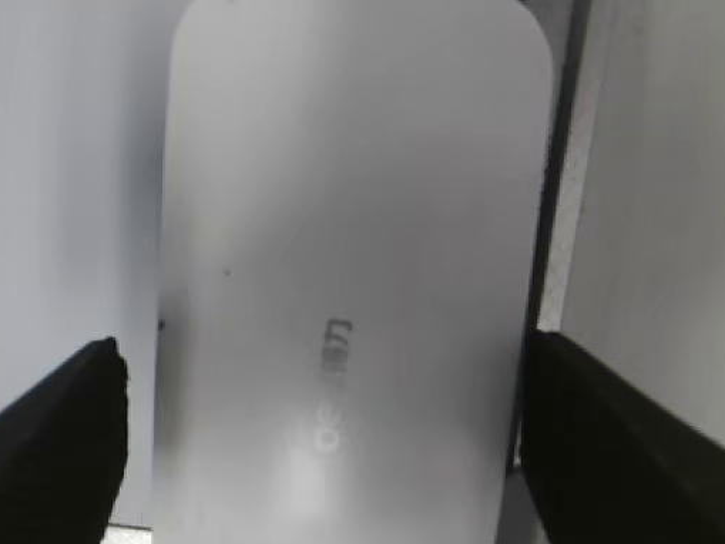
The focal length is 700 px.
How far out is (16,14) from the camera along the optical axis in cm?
15.0

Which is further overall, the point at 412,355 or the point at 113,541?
the point at 113,541

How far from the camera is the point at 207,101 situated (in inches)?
4.28

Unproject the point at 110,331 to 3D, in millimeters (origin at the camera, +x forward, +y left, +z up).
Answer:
(168, 61, -14)

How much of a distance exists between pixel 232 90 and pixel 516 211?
0.049 m

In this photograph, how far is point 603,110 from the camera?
0.516 feet

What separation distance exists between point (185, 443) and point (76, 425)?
27 mm

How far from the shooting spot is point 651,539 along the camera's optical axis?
8.3cm

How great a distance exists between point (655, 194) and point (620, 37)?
0.036 meters

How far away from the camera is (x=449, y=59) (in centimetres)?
10.7

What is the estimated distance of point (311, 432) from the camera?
118 millimetres

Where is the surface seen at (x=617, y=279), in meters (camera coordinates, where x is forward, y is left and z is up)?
(0.166, -0.059, -0.002)

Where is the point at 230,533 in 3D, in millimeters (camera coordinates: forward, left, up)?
(123, 23, -45)

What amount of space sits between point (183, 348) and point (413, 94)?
5.6 centimetres

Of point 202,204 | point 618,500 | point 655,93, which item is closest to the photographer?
point 618,500

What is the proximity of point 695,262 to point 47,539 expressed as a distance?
0.143 meters

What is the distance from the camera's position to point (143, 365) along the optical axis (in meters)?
0.170

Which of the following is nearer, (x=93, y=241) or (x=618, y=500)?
(x=618, y=500)

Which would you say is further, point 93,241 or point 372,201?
point 93,241

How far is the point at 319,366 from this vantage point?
116mm

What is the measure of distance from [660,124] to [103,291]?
0.437 feet

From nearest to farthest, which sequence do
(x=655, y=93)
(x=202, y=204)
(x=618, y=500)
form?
1. (x=618, y=500)
2. (x=202, y=204)
3. (x=655, y=93)

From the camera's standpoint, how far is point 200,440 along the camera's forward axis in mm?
119
